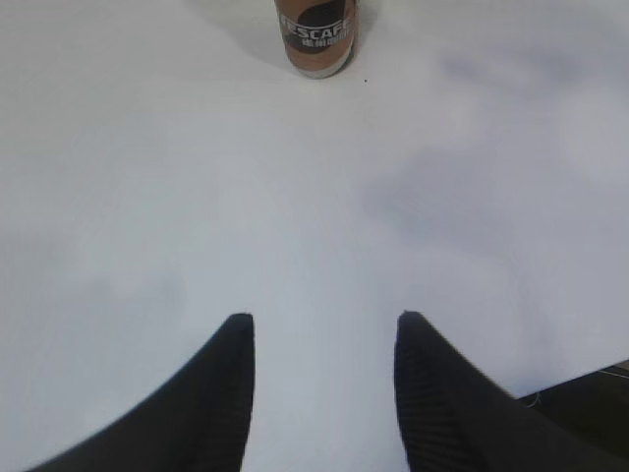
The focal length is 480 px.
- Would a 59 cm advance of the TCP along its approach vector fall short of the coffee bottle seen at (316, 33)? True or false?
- False
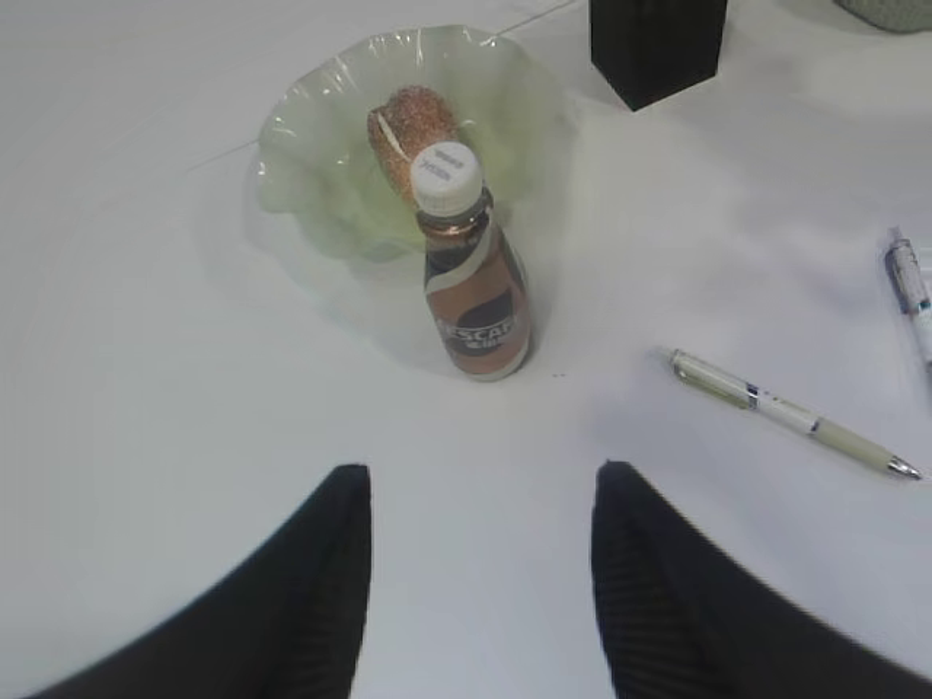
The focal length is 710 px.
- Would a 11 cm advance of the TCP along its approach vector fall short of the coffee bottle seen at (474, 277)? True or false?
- True
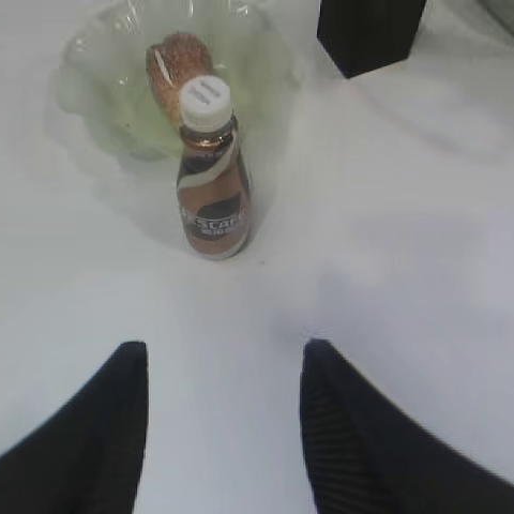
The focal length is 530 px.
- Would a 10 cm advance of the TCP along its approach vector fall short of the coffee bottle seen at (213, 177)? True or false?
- True
